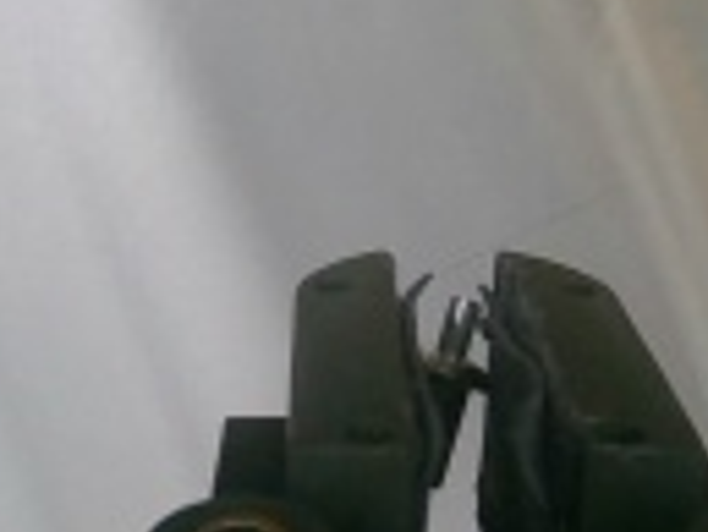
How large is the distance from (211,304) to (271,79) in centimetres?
8.2

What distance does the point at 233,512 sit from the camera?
78 mm

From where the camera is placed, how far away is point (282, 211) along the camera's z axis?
418 mm

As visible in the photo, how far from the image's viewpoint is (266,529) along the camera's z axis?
0.251 ft

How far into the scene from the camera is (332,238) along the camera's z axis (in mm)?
417

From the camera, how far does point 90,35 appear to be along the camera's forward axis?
0.426m

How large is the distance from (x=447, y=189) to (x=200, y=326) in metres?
0.098

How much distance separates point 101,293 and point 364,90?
0.381ft

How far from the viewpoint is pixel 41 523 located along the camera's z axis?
400mm

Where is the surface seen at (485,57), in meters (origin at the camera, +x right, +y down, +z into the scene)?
(0.047, -0.073, 0.428)

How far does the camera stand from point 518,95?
42.6 cm

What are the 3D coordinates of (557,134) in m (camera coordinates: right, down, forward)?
(0.071, -0.046, 0.424)

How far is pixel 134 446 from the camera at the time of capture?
40.4cm

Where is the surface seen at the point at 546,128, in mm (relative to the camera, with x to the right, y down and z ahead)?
(68, -48, 424)

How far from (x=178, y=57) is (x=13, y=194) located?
0.075 m

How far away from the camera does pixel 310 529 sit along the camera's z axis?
0.250 feet
